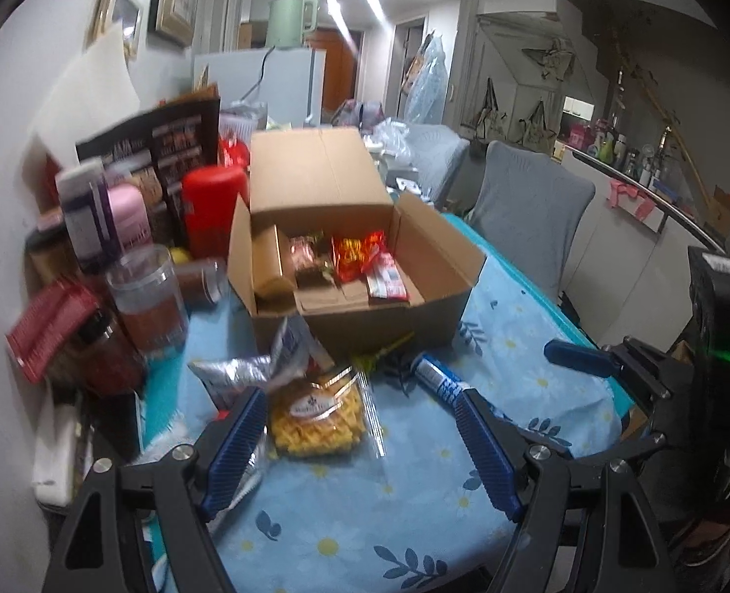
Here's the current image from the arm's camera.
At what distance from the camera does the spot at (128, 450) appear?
7.6 inches.
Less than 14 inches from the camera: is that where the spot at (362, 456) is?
Yes.
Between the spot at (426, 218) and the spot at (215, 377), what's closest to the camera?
The spot at (215, 377).
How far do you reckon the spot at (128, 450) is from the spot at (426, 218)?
17.8 inches.
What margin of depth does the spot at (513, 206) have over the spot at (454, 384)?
27.8 inches.
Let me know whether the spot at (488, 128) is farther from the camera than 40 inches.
Yes.
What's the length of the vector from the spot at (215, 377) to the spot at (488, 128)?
93.3 inches.
